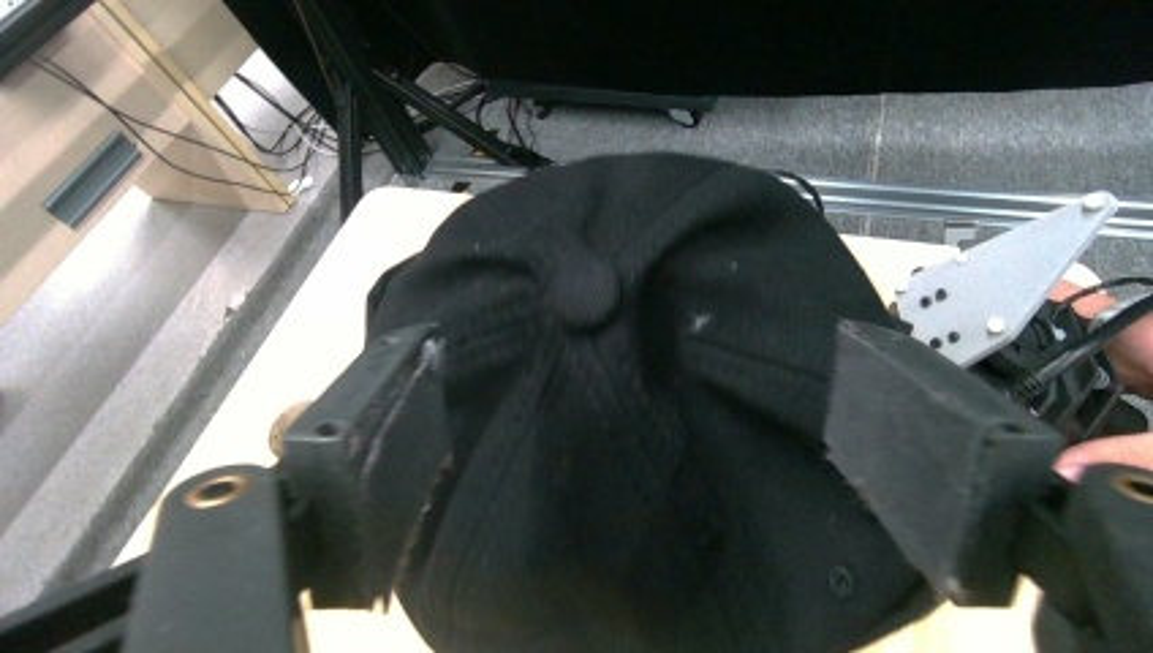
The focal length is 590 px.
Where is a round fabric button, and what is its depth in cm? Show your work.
Position in the image: (586, 281)
Opposite edges: (550, 289), (618, 289)
Apparent size = 618 - 550 = 68 px
Real size: about 1.6 cm
Distance = focal length * real size / apparent size = 590 * 1.6 / 68 = 13.9 cm
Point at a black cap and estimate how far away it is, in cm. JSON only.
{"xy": [637, 284], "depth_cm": 13.7}
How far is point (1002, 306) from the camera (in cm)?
22.9
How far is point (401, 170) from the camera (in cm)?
156.3
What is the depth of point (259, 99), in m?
1.598
